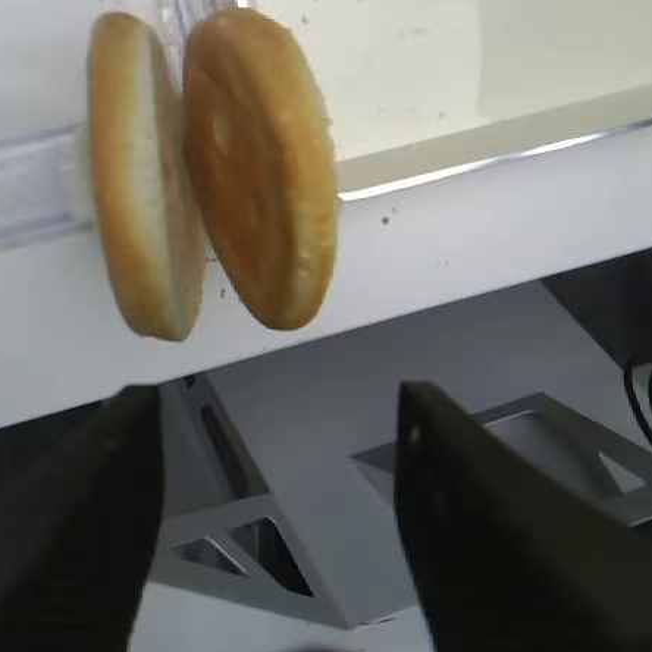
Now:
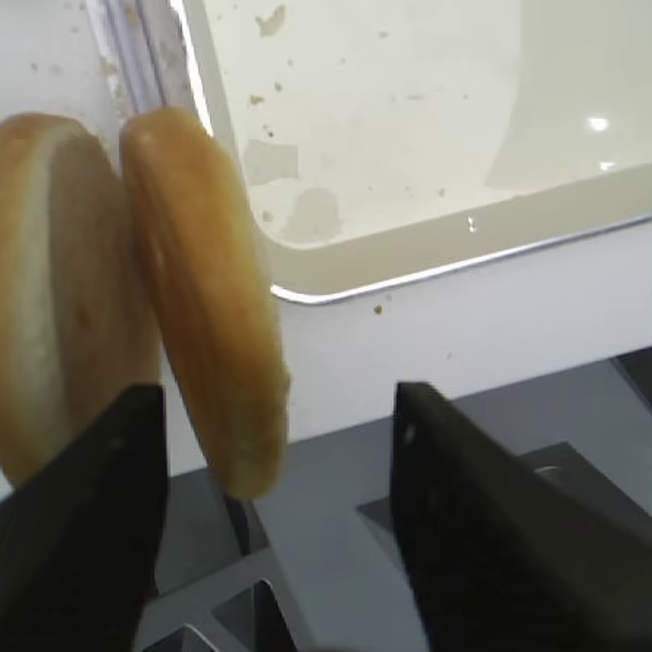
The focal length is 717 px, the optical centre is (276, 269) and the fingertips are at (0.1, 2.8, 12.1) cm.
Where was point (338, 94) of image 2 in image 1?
[355, 28]
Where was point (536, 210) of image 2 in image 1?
[520, 128]
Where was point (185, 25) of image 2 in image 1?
out of view
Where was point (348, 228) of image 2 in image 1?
[363, 145]
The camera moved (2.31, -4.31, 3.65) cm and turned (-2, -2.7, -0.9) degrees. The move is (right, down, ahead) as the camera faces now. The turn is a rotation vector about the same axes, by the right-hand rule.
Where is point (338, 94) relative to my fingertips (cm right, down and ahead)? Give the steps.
Match in image 1: (355, 28)
Lens distortion: small
Without the rotation = (355, 28) rotated by (2, 2.7, 0.9) degrees = (395, 0)
Parallax in y = 0 − 94 = -94 px
Pixels from centre = 0 − 269 = -269 px
Depth = (focal length × move down − pixels from centre × move ahead) ÷ parallax = (717 × (-4.31) − (-269) × 3.65) ÷ (-94) = (-3090.27 − (-981.85)) ÷ (-94) = -2108.42 ÷ (-94) = 22.4 cm
Right of the camera = (x − centre x) × depth ÷ focal length = (338 − 276) × 22.4 ÷ 717 = 1.9 cm
Down from the camera = (y − centre y) × depth ÷ focal length = (94 − 269) × 22.4 ÷ 717 = -5.5 cm
From the fingertips = (right, down, depth) − fingertips = (1.9, -5.5, 22.4) − (0.1, 2.8, 12.1) = (1.8, -8.3, 10.3) cm
Is that point where the fingertips would close? no
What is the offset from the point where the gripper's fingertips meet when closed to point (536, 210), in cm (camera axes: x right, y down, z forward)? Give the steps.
Match in image 1: (520, 128)
Lens distortion: small
Without the rotation = (520, 128) rotated by (2, 2.7, 0.9) degrees = (563, 103)
Parallax in y = 103 − 210 = -107 px
Pixels from centre = 103 − 269 = -166 px
Depth = (focal length × move down − pixels from centre × move ahead) ÷ parallax = (717 × (-4.31) − (-166) × 3.65) ÷ (-107) = (-3090.27 − (-605.9)) ÷ (-107) = -2484.37 ÷ (-107) = 23.2 cm
Right of the camera = (x − centre x) × depth ÷ focal length = (536 − 276) × 23.2 ÷ 717 = 8.4 cm
Down from the camera = (y − centre y) × depth ÷ focal length = (210 − 269) × 23.2 ÷ 717 = -1.9 cm
From the fingertips = (right, down, depth) − fingertips = (8.4, -1.9, 23.2) − (0.1, 2.8, 12.1) = (8.3, -4.7, 11.1) cm
Is that point where the fingertips would close? no
